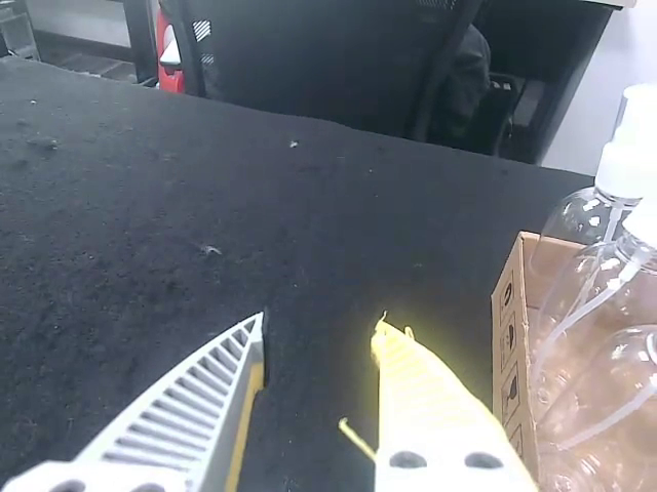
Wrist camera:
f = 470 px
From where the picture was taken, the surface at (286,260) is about 0.31 meters away.
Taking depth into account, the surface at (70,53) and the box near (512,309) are 2.31 meters apart.
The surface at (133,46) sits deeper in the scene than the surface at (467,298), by 1.59 meters.
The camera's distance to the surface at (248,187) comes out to 0.37 meters.
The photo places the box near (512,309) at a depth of 0.25 meters.
